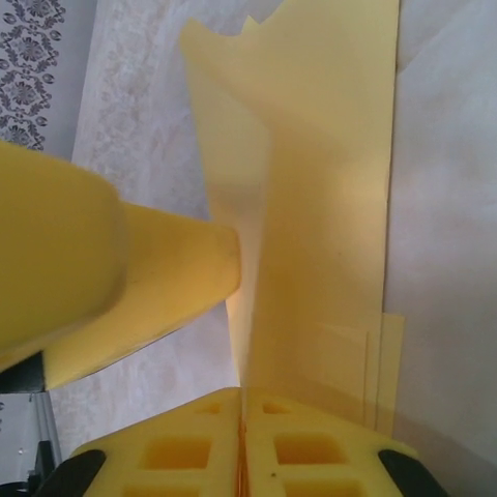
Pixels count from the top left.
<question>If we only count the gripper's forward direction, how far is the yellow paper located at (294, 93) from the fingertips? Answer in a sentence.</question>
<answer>Along where the gripper points, the separation between its tips and the yellow paper located at (294, 93) is 55 millimeters.</answer>
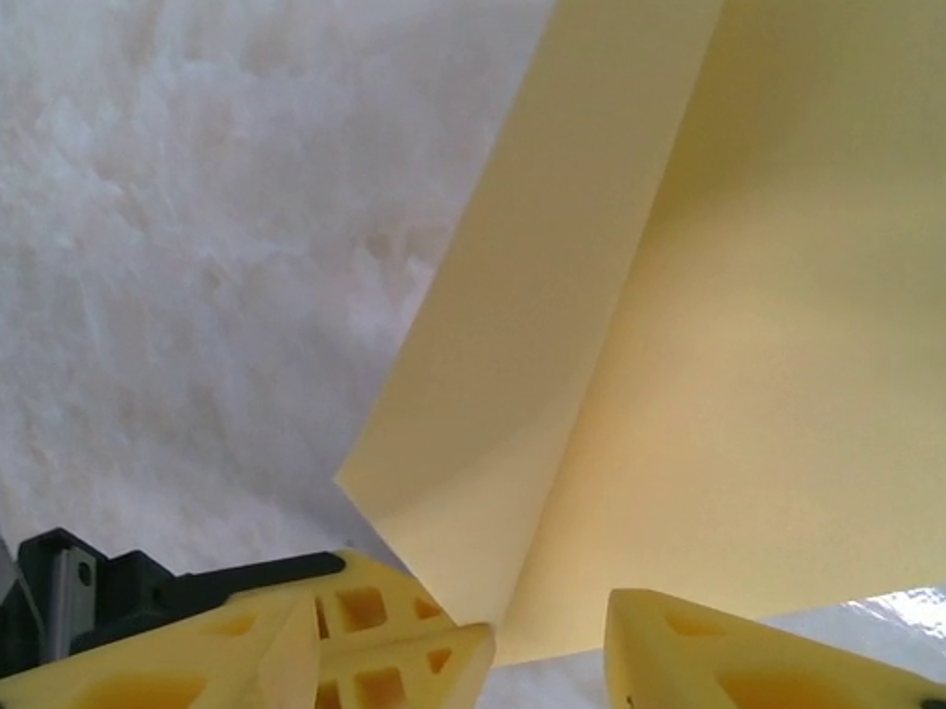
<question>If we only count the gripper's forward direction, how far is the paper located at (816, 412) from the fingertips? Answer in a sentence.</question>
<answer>Along where the gripper points, the separation between its tips and the paper located at (816, 412) is 47 millimeters.</answer>
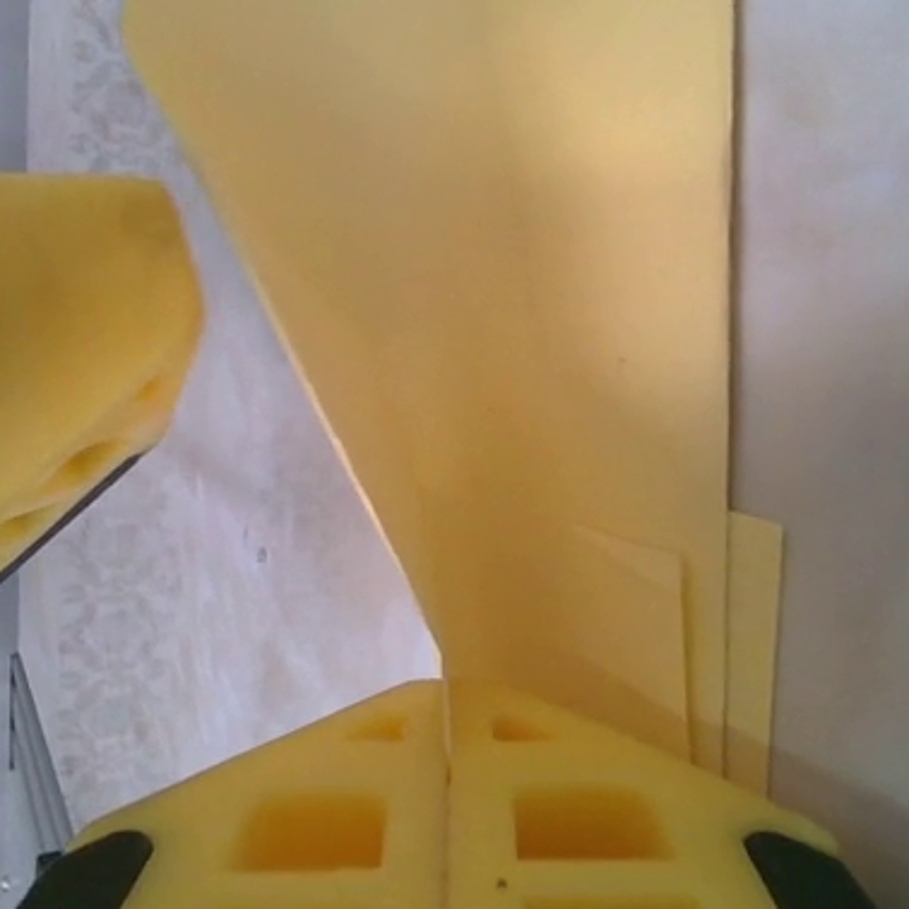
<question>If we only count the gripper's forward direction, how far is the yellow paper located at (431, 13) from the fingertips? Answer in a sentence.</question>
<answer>Along where the gripper points, the separation between its tips and the yellow paper located at (431, 13) is 59 millimeters.</answer>
